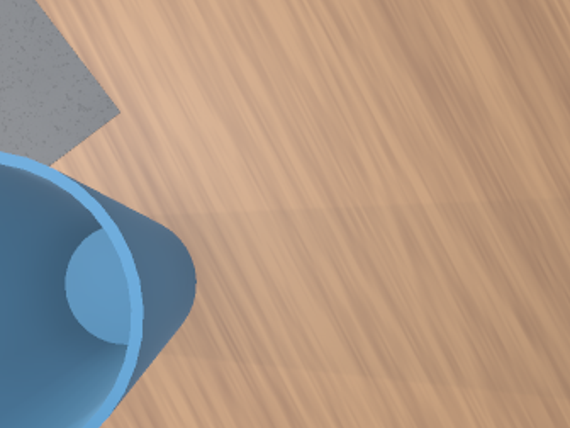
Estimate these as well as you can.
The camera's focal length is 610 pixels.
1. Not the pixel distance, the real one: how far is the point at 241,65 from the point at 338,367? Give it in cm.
Approx. 13.6 cm.
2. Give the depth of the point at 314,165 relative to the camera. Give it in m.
Approx. 0.264 m.
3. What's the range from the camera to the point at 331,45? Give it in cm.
Approx. 26.5 cm.
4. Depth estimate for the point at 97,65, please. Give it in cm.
Approx. 27.4 cm.
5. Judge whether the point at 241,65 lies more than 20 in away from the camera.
No.
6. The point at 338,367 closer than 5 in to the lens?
No.
